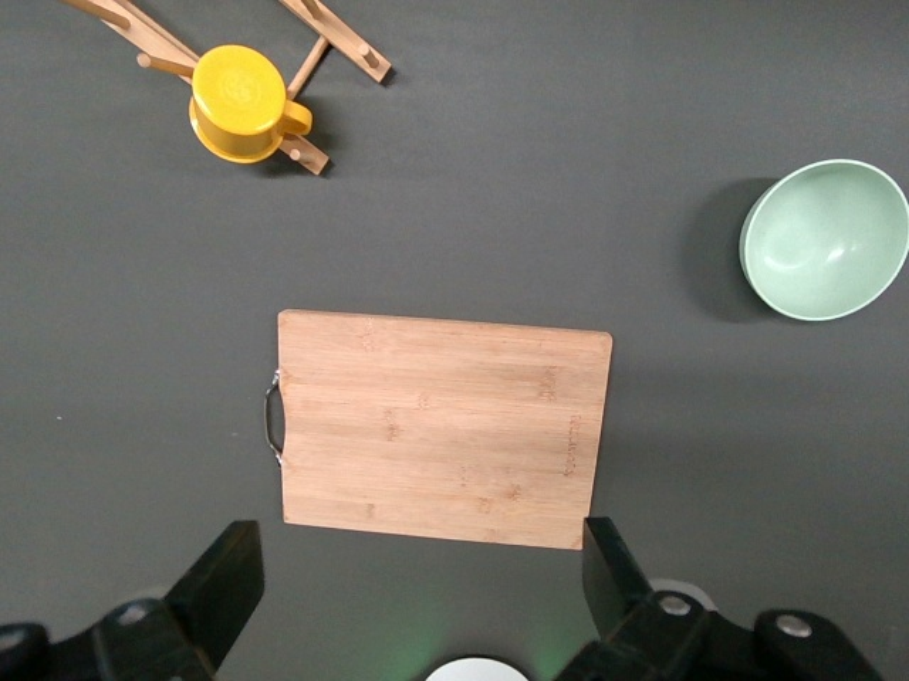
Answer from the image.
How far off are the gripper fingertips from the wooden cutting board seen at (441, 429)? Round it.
0.40 m

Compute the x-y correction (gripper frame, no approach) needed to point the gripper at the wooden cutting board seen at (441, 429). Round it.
left by 0.01 m, down by 0.06 m

